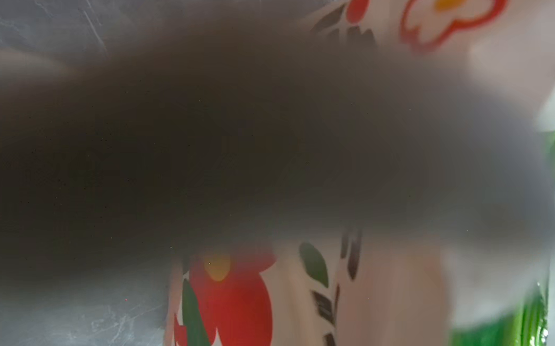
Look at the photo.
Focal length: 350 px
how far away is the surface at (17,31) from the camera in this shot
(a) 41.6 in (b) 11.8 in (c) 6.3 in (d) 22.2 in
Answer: (b)
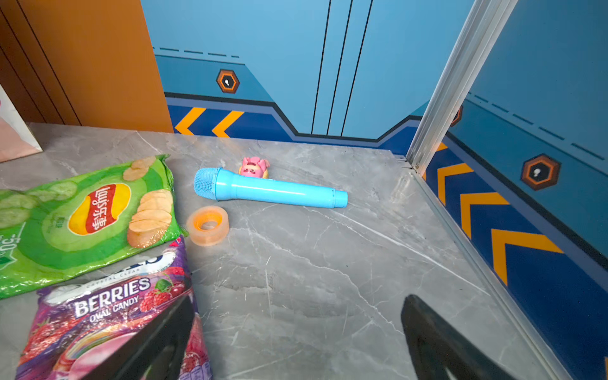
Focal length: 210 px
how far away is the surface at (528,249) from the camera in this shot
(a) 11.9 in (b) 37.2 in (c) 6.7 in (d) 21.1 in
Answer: (a)
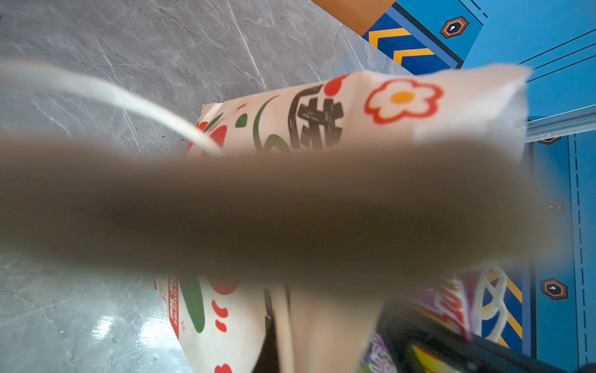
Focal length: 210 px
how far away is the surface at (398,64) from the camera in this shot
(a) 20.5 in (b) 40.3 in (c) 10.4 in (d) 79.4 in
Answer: (a)
